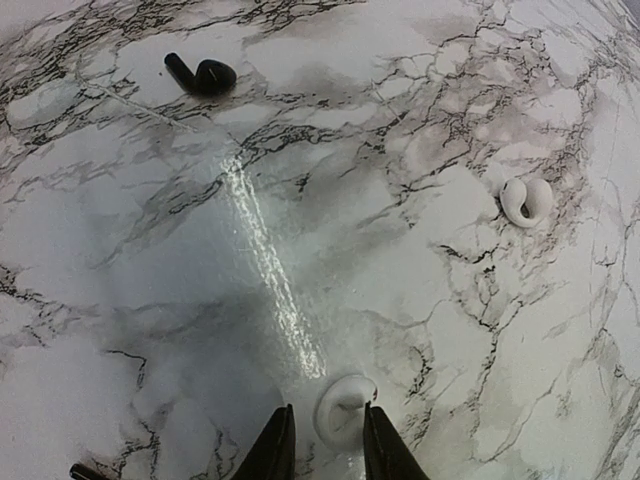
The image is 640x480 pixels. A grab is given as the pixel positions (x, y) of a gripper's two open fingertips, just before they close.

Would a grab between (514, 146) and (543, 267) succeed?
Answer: Yes

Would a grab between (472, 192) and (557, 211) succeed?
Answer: Yes

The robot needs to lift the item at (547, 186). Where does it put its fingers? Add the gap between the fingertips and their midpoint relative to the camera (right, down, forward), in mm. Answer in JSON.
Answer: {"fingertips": [[496, 163], [545, 236]], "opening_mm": 42, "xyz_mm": [91, -22, 138]}

